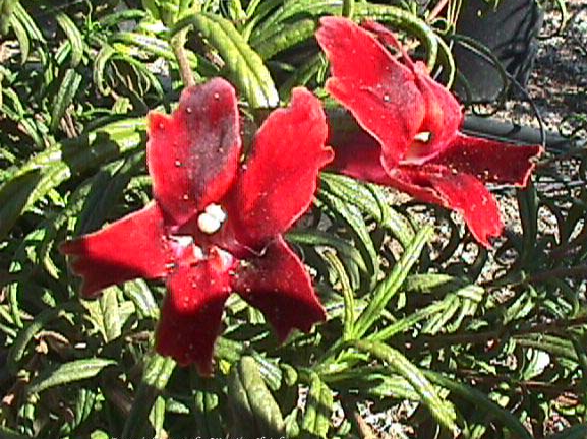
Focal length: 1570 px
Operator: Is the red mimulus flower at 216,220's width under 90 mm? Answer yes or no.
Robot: yes
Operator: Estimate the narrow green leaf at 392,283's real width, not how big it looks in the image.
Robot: 4 mm
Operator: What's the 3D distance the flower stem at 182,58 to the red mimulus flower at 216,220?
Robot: 34 mm
